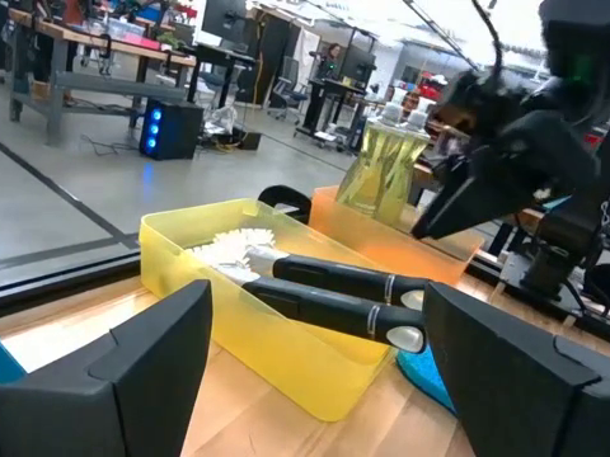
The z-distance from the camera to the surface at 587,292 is 71.6 cm.
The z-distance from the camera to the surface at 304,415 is 31.3 cm.
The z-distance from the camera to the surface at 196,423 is 27.5 cm.
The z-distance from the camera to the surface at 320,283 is 36.9 cm.
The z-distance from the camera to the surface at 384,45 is 466.4 cm.
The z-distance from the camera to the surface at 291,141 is 520.1 cm.
